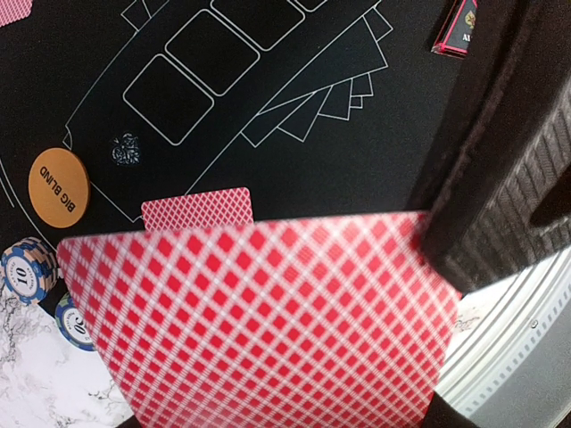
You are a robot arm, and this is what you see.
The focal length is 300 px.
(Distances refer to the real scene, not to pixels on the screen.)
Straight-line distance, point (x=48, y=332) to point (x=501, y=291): 0.373 meters.
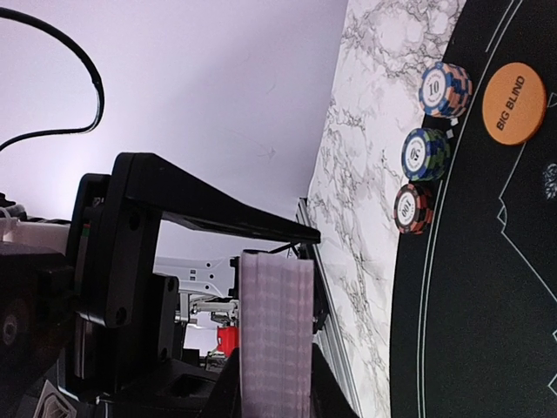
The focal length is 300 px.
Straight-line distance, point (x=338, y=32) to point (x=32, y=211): 0.960 meters.
